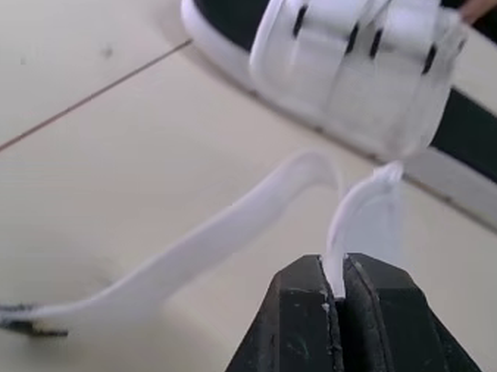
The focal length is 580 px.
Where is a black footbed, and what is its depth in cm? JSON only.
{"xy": [231, 0], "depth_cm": 31.3}
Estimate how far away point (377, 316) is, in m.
0.071
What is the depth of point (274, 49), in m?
0.289
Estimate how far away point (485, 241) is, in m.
0.322
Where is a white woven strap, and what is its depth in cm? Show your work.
Position in the image: (356, 52)
Endpoints: (268, 9), (447, 98)
Size in the image = sqrt((447 - 268)**2 + (98 - 9)**2) = 200 px
Actual size ~ 10.1 cm
Distance = focal length * actual size / size in the image = 580 * 10.1 / 200 = 29.3 cm
